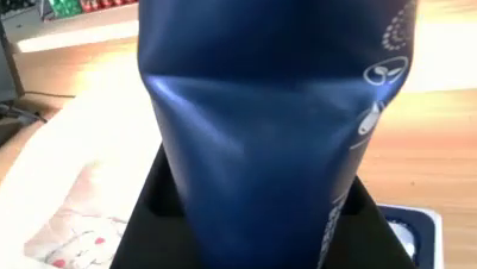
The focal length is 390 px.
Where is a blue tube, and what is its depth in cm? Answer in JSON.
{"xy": [276, 79], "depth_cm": 5.0}
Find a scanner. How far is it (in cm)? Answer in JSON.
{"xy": [420, 235], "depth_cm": 23.9}
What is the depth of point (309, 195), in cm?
5.7
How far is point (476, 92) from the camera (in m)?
0.480
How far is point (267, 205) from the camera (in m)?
0.058
